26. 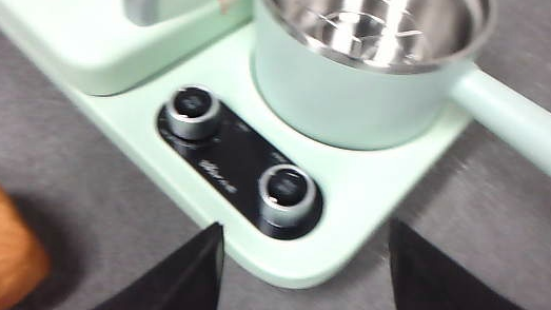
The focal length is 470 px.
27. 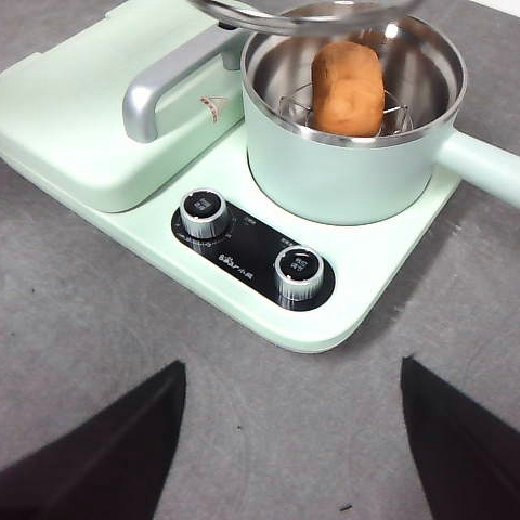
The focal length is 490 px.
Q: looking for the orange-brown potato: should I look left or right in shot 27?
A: right
